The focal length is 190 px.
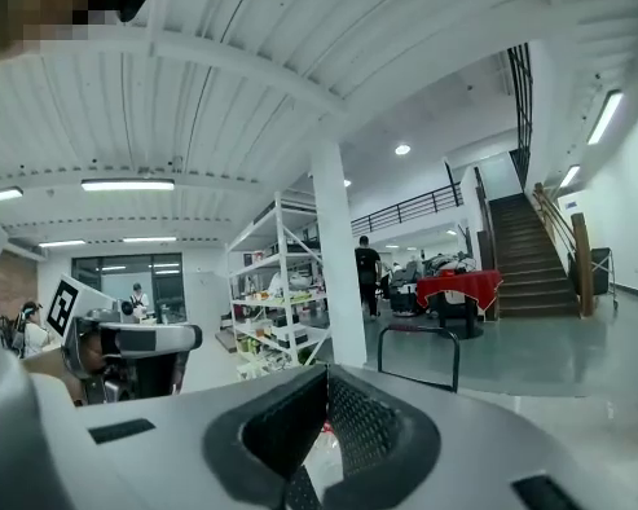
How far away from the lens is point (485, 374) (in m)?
1.041

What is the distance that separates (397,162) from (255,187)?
6.182 metres

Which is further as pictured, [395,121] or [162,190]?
[395,121]

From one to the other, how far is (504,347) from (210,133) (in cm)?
382.4

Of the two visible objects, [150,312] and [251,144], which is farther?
[150,312]

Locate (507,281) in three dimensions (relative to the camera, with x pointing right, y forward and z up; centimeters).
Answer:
(308.4, 239.2, -37.8)

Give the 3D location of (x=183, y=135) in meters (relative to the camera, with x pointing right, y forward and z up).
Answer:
(-1.516, 1.792, 1.353)

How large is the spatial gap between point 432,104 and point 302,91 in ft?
16.917

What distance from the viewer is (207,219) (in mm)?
4307

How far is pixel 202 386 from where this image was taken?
2.054 metres

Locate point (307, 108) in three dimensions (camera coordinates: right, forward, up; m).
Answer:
(-0.135, 1.803, 1.532)

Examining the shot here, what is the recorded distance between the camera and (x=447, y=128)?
16.694 feet

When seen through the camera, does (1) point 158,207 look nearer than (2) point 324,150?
No

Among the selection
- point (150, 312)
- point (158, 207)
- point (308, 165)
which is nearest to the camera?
point (308, 165)

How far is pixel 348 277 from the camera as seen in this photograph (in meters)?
1.826

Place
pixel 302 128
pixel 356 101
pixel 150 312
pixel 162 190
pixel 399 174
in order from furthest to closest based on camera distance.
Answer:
pixel 399 174, pixel 150 312, pixel 162 190, pixel 302 128, pixel 356 101

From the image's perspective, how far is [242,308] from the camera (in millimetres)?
5832

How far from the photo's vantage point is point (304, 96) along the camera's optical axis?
1453mm

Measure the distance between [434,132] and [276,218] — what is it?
21.637 feet

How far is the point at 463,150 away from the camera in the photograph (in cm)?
587.7

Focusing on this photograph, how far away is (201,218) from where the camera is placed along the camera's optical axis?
415.3 centimetres

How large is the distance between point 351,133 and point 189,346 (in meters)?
2.281

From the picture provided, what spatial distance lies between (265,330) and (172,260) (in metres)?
4.750
